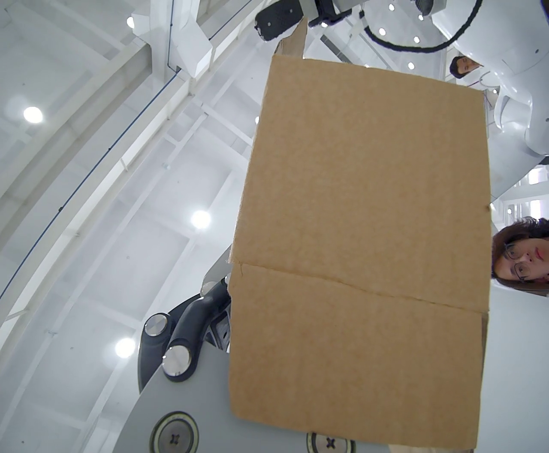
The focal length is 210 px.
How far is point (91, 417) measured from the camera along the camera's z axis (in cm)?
278.2

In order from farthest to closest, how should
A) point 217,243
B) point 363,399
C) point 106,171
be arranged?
point 217,243
point 106,171
point 363,399

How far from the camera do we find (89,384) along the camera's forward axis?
9.216 feet

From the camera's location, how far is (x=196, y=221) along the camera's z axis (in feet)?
10.576

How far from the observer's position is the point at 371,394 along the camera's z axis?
0.045 meters

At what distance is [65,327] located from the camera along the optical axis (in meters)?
2.698

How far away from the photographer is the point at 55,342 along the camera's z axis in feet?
8.712

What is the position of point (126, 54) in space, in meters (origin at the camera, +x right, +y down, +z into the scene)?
(-1.755, -2.108, 2.472)

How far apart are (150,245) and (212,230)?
90.6 centimetres

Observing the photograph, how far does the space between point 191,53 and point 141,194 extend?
79.80 inches

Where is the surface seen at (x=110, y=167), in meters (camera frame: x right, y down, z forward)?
(-1.875, -0.631, 2.463)

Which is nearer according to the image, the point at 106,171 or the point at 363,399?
the point at 363,399

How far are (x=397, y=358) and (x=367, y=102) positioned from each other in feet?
0.240

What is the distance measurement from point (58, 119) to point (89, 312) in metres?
2.534

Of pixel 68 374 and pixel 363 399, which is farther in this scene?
pixel 68 374

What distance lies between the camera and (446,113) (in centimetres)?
6.2

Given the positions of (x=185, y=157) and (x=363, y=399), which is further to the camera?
(x=185, y=157)

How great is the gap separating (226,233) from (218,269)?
3325 mm

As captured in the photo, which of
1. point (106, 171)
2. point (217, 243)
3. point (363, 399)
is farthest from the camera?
point (217, 243)

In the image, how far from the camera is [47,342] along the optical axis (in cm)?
259.8

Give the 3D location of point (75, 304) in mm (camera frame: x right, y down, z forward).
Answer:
(-2625, 1177, 2742)

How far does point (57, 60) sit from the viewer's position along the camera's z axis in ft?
7.577

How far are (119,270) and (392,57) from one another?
5992mm
